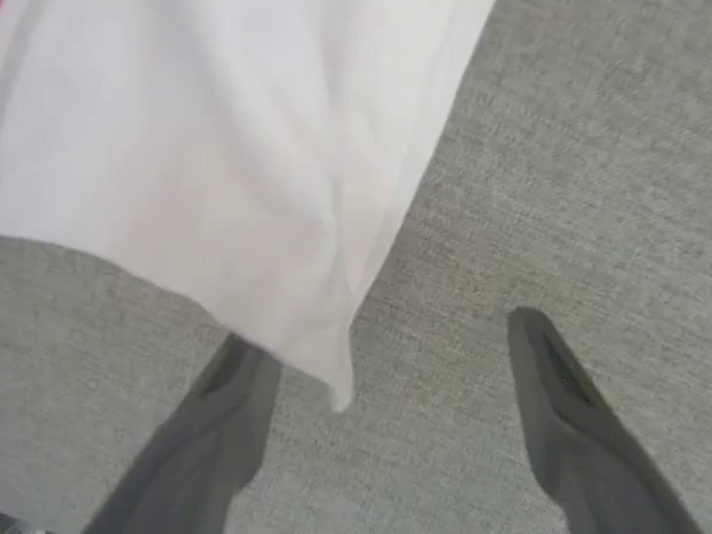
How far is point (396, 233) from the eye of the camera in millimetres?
116

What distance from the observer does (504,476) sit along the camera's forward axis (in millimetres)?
133

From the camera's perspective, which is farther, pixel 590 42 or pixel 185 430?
pixel 590 42

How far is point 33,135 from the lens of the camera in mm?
118

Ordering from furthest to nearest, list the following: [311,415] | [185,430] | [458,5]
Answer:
[311,415] > [458,5] > [185,430]

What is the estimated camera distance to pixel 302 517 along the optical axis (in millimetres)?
145

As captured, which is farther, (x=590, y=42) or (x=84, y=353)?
(x=84, y=353)

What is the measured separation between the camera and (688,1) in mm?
100

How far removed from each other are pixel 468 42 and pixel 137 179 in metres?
0.069

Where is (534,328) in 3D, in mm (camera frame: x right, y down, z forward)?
(31, 10, 99)

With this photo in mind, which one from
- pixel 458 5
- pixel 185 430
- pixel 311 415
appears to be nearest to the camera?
pixel 185 430

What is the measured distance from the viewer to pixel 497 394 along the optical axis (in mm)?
125

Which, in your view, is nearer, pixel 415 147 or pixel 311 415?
pixel 415 147

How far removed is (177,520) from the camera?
0.067 m

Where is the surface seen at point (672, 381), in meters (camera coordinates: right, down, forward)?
(0.066, 0.024, 0.119)

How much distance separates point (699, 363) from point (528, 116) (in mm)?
62

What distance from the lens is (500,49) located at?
0.105 meters

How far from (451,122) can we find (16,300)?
0.343ft

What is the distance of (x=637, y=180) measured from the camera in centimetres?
10.9

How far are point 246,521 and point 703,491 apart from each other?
0.108 meters

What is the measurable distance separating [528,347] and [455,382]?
3.3cm

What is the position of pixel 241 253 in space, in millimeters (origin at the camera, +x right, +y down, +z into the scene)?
(-22, -3, 115)

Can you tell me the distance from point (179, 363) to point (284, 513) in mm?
46
